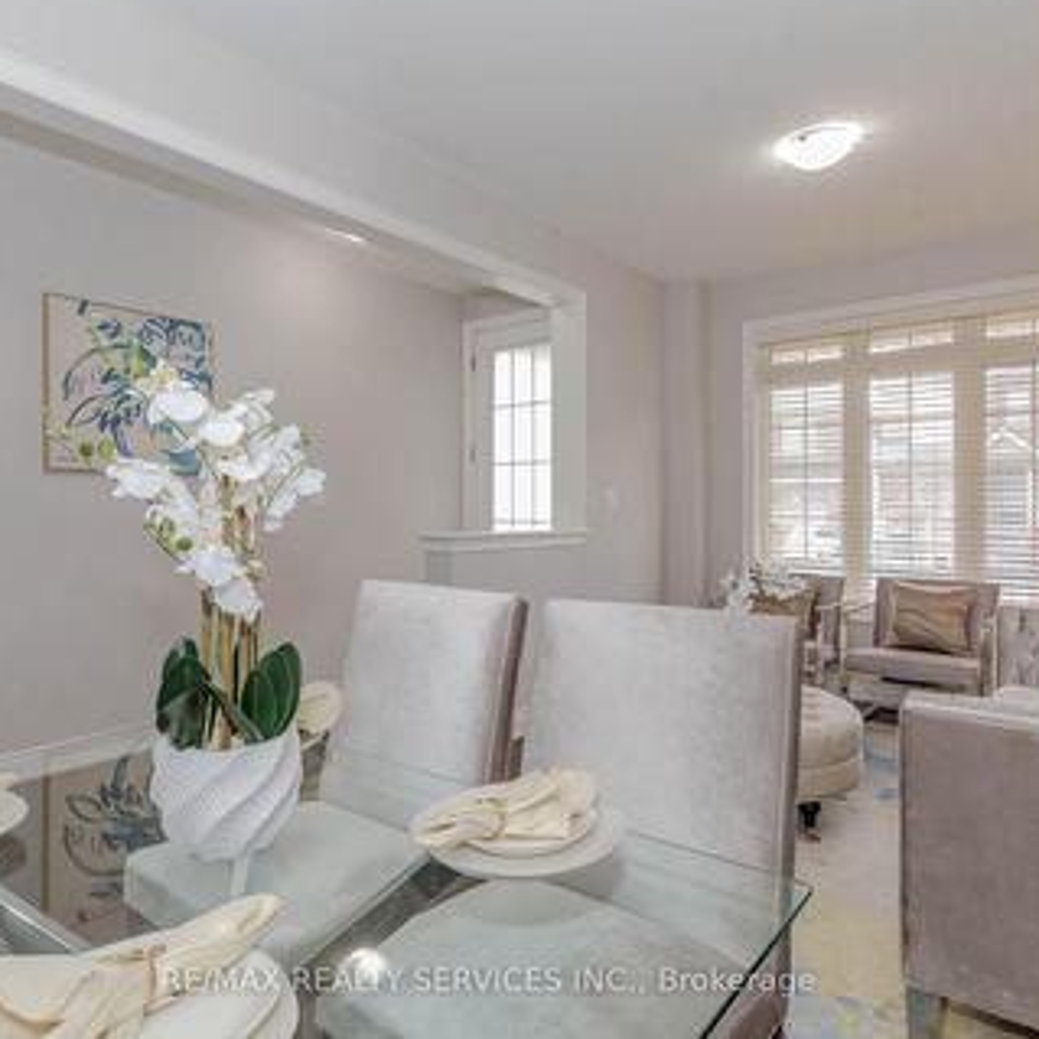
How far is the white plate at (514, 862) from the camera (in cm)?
113.0
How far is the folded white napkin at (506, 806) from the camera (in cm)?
117.8
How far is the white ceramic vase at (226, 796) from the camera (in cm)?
116.1
